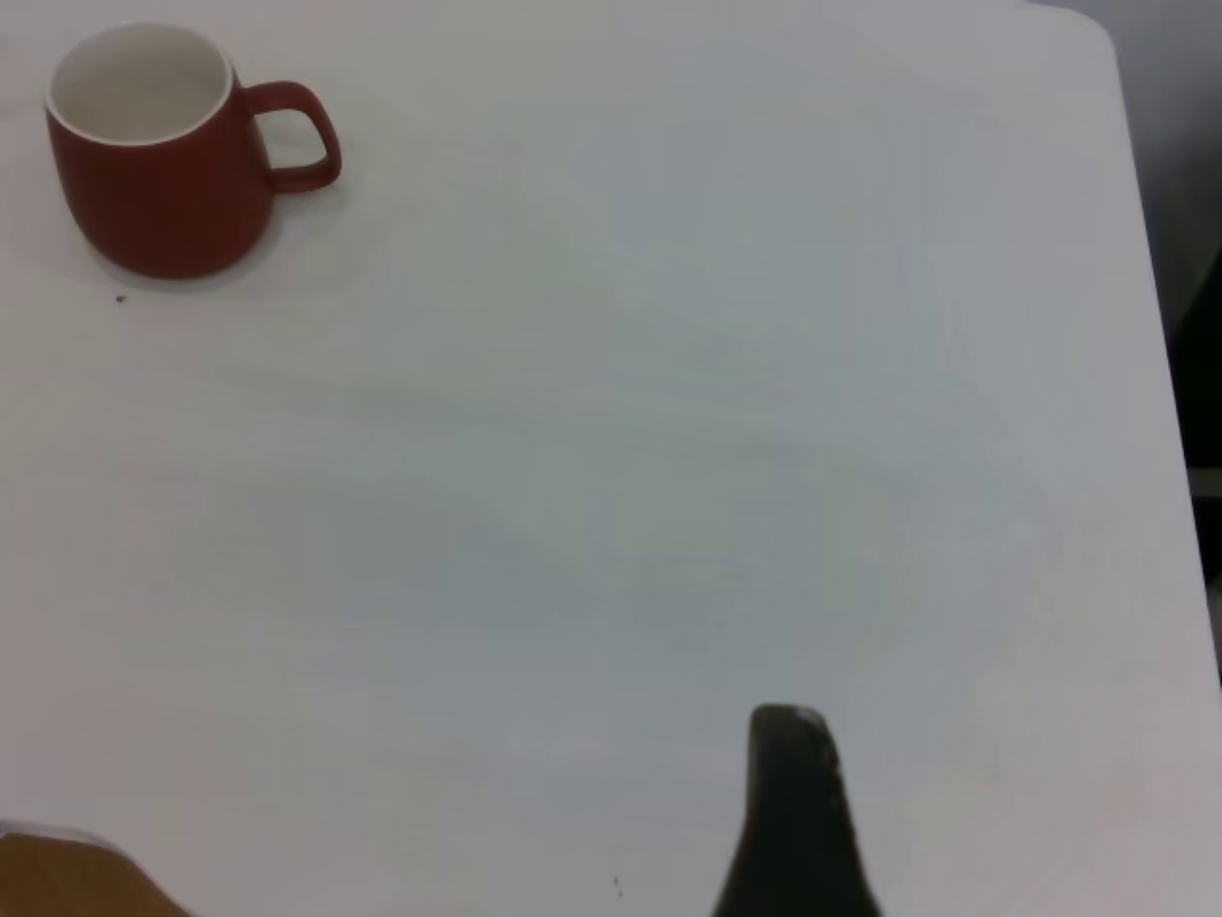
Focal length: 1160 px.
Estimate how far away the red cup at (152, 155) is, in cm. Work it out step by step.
True size ≈ 10.0 cm
Edge pixels: (74, 219), (239, 86)
Apparent size = √((239 − 74)² + (219 − 86)²) = 212 px
Depth = focal length × true size ÷ apparent size = 1160 × 10.0 ÷ 212 = 54.7 cm
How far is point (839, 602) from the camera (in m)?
0.508
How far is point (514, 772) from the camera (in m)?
0.461
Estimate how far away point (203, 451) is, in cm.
52.3
